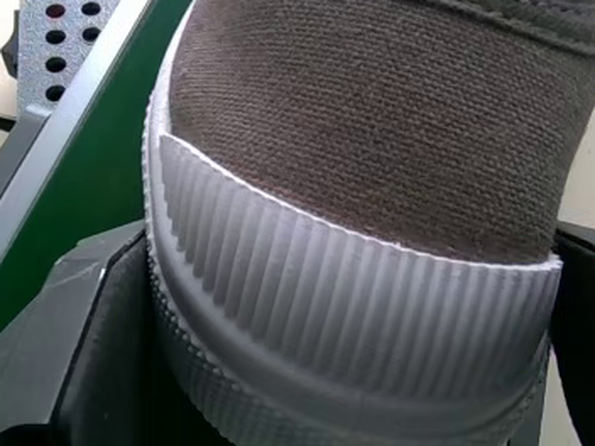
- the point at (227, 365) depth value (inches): 3.1
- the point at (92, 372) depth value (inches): 2.6
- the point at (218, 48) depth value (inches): 3.3
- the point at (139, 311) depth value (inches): 3.4
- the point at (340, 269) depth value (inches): 2.8
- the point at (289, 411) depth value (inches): 3.1
